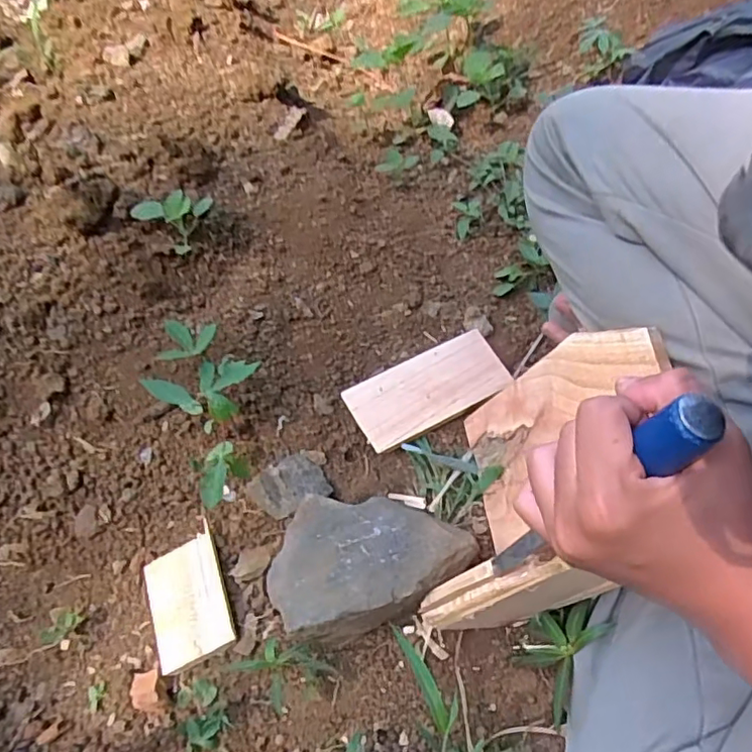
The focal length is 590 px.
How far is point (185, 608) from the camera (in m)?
0.52
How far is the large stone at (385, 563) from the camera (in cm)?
49.7
